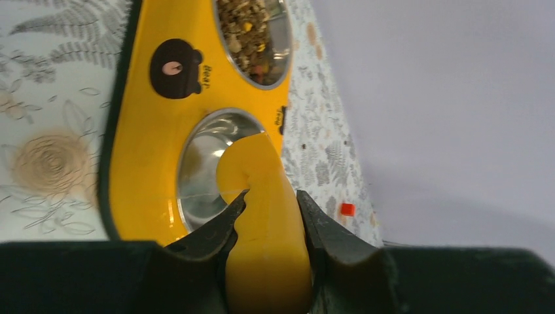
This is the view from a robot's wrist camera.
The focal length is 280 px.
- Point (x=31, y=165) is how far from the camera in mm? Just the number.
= 178
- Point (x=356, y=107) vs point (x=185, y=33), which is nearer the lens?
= point (x=185, y=33)
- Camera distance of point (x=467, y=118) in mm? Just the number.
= 579
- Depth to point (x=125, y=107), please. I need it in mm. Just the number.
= 220
